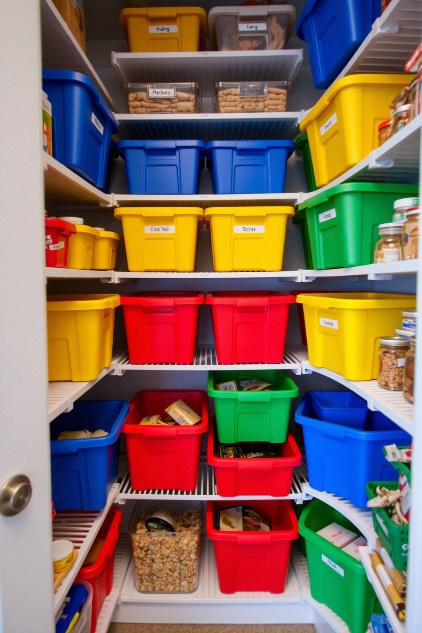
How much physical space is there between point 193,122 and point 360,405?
5.23ft

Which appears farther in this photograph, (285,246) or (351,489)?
(285,246)

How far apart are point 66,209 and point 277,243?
1152mm

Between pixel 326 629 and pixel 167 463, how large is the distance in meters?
0.99

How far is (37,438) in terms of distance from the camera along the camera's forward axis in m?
0.75

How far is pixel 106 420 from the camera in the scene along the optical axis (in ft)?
6.11

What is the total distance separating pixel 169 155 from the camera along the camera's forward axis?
159cm

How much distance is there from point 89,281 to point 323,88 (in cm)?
149

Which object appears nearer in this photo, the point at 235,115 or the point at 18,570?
the point at 18,570

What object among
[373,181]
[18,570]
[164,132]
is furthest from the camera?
[164,132]

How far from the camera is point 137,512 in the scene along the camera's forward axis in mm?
1793

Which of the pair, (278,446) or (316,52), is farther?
(278,446)

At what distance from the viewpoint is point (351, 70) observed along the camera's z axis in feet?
4.24

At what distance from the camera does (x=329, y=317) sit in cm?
136

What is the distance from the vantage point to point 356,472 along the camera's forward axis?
4.38 feet

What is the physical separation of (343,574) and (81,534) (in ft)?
3.34

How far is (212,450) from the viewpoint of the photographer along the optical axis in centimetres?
161

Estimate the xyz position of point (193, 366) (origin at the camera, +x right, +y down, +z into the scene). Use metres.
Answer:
(-0.08, 0.23, 1.59)

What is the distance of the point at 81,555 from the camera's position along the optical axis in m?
1.19

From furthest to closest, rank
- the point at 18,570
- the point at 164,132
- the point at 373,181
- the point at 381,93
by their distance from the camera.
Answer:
the point at 164,132 → the point at 373,181 → the point at 381,93 → the point at 18,570

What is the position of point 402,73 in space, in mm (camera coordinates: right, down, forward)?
(642, -814, 1174)

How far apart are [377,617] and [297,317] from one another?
50.6 inches

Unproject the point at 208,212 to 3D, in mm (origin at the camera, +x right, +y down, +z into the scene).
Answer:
(-12, -456, 1526)
